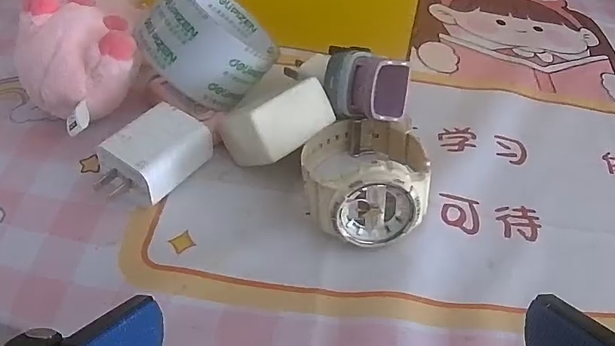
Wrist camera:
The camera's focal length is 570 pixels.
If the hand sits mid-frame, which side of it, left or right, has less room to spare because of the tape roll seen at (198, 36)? left
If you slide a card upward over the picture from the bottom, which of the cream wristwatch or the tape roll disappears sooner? the cream wristwatch
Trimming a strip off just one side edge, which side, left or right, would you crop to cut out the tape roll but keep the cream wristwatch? left
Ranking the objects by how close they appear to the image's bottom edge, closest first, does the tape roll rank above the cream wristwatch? no
